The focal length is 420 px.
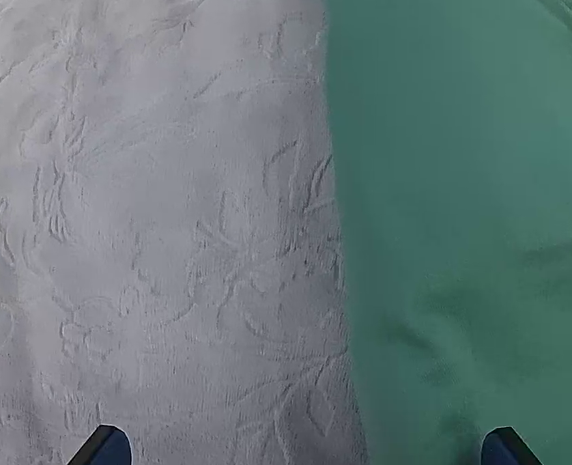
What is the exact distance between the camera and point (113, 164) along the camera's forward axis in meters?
0.173

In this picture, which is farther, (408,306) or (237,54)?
(237,54)

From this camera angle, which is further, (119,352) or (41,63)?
(41,63)

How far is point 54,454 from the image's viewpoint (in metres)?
0.123

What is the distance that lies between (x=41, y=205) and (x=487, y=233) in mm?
175

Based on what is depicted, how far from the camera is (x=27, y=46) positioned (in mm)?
202

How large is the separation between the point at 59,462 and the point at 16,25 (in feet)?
0.854

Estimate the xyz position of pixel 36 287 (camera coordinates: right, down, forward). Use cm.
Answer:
(-10.2, 1.9, 15.0)

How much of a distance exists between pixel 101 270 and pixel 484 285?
13.5 centimetres

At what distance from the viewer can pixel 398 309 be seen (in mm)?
107

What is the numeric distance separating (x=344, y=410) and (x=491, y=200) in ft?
0.267

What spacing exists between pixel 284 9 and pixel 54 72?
124mm

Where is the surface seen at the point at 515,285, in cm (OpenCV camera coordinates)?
(6.7, 1.3, 10.9)

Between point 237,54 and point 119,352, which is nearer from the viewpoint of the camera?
point 119,352

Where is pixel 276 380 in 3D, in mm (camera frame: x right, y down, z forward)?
(-3, 49, 133)

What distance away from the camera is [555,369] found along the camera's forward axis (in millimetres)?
102

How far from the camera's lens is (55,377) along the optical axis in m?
0.135

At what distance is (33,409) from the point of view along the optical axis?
0.130 meters

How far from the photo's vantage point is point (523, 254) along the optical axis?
11.1 centimetres

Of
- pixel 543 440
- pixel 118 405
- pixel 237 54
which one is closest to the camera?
pixel 543 440

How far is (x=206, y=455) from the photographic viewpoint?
122 millimetres

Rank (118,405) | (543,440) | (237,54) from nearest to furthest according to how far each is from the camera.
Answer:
(543,440)
(118,405)
(237,54)

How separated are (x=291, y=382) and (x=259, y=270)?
41mm
